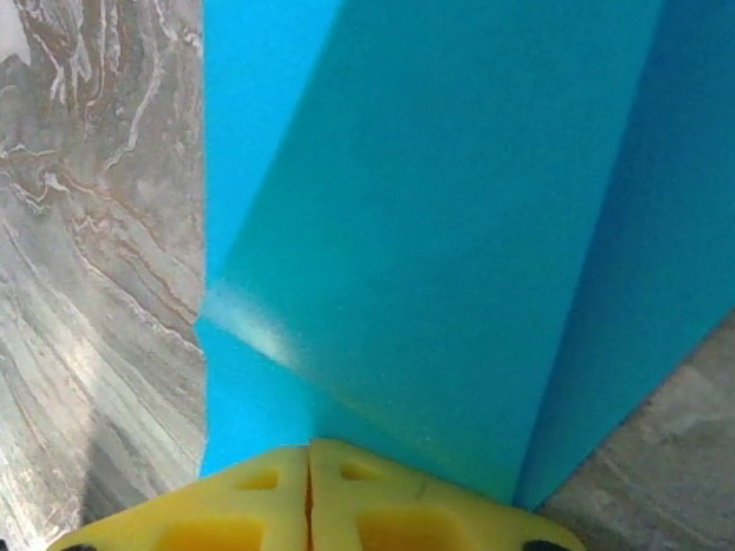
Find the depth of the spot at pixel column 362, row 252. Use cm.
Approx. 8 centimeters
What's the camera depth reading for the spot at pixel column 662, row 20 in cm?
Approx. 5 centimeters
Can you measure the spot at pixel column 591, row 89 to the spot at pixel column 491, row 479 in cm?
Approx. 4 centimeters
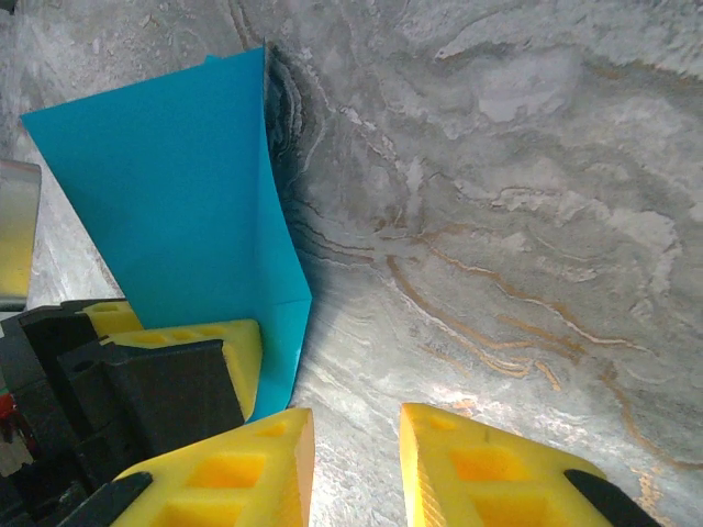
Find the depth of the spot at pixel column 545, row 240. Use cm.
Approx. 10 centimeters
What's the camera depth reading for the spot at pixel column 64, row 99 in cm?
Approx. 36 centimeters
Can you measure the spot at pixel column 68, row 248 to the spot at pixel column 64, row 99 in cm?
Approx. 13 centimeters
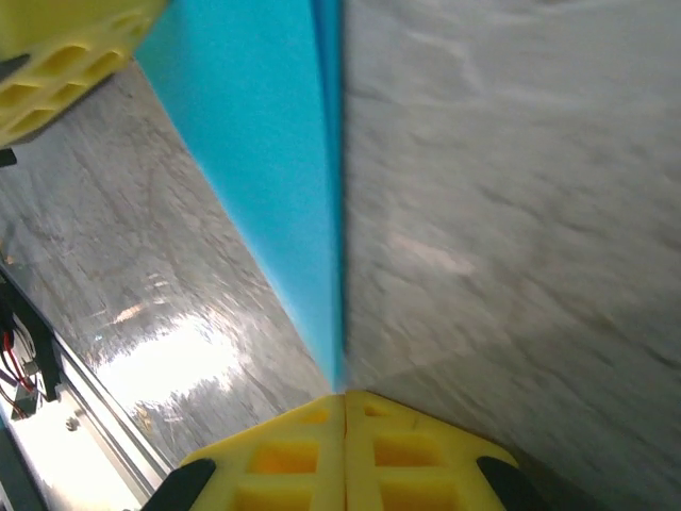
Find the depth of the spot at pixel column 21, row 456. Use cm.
Approx. 62 centimeters
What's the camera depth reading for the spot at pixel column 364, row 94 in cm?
Approx. 7 centimeters
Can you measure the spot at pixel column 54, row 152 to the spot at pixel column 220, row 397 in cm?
Approx. 13 centimeters
